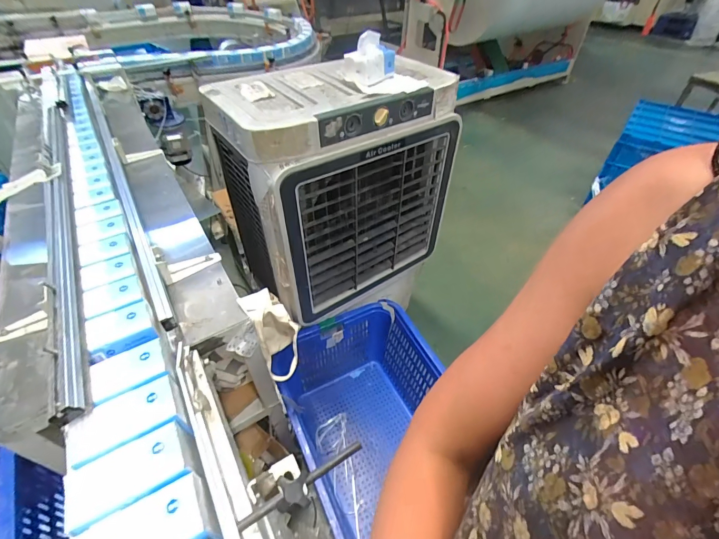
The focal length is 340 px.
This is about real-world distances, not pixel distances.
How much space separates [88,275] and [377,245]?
2.690ft

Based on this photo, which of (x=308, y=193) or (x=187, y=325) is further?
(x=308, y=193)

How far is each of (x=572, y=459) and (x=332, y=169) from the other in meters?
0.80

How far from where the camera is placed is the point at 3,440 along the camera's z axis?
51.0 cm

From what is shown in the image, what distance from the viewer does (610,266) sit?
205mm

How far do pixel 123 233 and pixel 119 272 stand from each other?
0.11 meters

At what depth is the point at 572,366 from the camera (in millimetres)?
206

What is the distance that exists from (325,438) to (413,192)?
0.98 meters

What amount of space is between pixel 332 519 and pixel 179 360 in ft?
2.00

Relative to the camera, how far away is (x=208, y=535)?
1.188ft

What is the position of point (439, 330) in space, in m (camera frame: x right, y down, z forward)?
(0.419, 0.320, 1.788)

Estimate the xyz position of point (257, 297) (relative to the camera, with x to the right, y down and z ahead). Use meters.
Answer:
(-0.300, 0.083, 1.005)

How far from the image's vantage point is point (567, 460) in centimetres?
18.6

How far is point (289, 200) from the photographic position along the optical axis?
849 mm

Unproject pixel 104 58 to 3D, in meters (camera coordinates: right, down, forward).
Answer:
(-0.941, -0.780, 1.263)

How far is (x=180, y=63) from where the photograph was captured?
140.3 cm

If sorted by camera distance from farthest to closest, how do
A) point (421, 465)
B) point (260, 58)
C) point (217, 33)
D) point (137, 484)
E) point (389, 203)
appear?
point (217, 33)
point (260, 58)
point (389, 203)
point (137, 484)
point (421, 465)

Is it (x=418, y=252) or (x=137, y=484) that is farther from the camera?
(x=418, y=252)

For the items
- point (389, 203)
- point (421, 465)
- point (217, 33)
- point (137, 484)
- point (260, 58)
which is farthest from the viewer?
point (217, 33)

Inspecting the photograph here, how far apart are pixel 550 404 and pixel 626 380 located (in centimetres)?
4.1

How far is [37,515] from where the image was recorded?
26.00 inches

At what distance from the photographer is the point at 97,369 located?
478 millimetres
